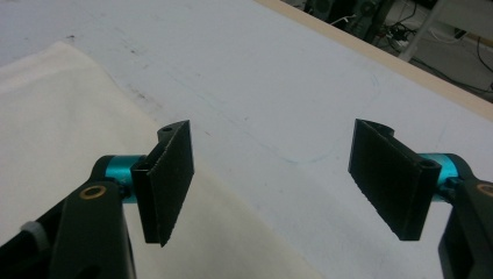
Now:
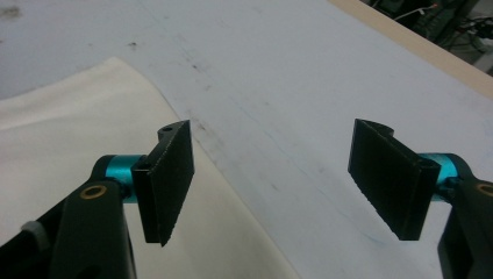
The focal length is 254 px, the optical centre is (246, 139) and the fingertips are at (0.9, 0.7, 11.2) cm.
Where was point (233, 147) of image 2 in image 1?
[170, 108]
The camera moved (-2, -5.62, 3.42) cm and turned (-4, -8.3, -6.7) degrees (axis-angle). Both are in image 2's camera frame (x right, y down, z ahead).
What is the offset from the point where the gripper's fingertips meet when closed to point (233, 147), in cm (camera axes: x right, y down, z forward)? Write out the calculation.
Match in image 1: (170, 108)
Lens distortion: small
With the camera's turn undone = (170, 108) rotated by (4, 8.3, 6.7) degrees = (213, 85)
Disparity in y = 85 - 147 = -62 px
Pixels from centre = 85 - 139 = -54 px
Depth = (focal length × move down - pixels from centre × move ahead) / disparity = (254 × (-5.62) - (-54) × 3.42) / (-62) = (-1427.48 - (-184.68)) / (-62) = -1242.8 / (-62) = 20.0 cm
Right of the camera = (x - centre x) × depth / focal length = (233 - 246) × 20.0 / 254 = -1.0 cm
Down from the camera = (y - centre y) × depth / focal length = (147 - 139) × 20.0 / 254 = 0.6 cm
Offset = (right, down, depth) - fingertips = (-1.0, 0.6, 20.0) - (0.9, 0.7, 11.2) = (-1.9, -0.1, 8.8) cm
Would the fingertips close on that exact spot? no
